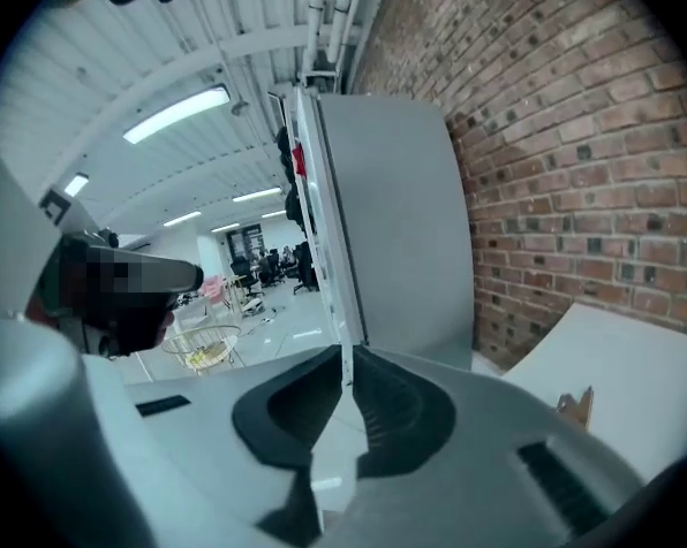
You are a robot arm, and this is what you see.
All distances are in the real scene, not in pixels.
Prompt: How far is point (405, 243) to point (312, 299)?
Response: 2890 mm

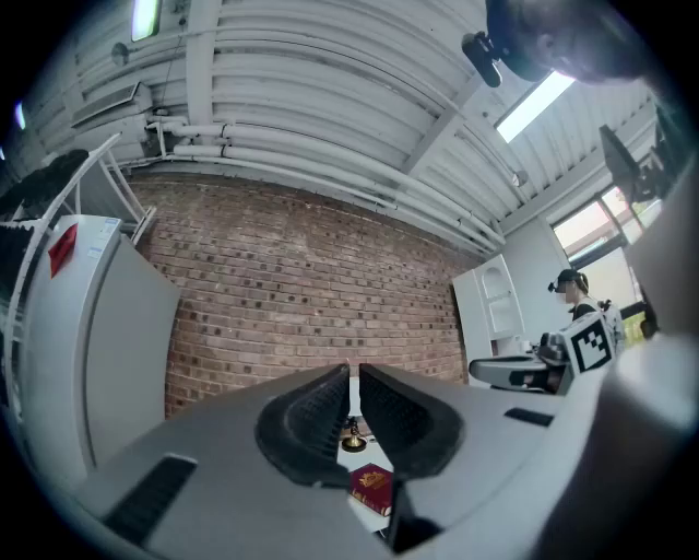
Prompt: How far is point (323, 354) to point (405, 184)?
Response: 1434 mm

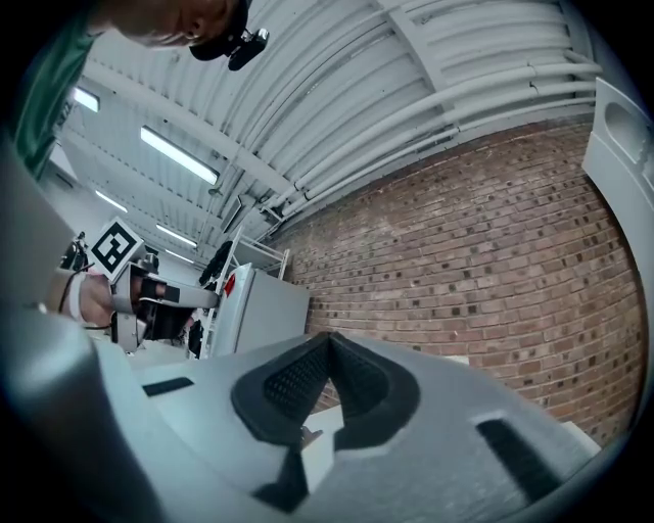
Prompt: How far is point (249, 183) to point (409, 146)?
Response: 2103 mm

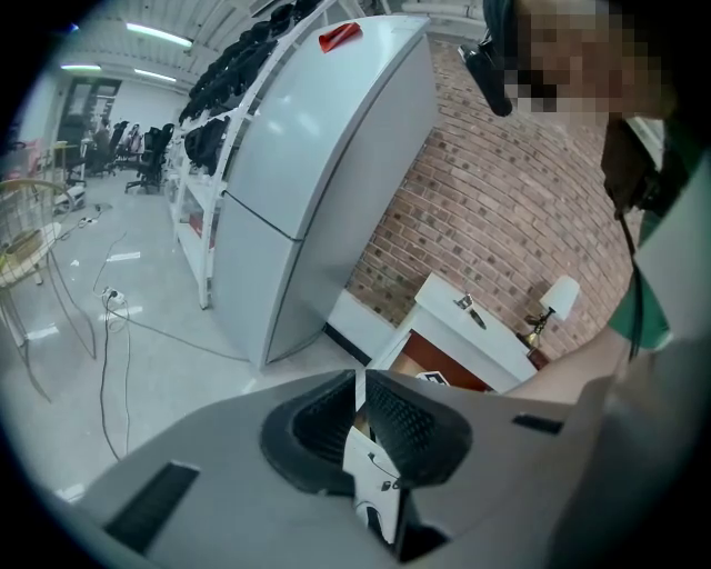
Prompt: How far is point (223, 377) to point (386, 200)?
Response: 1120 mm

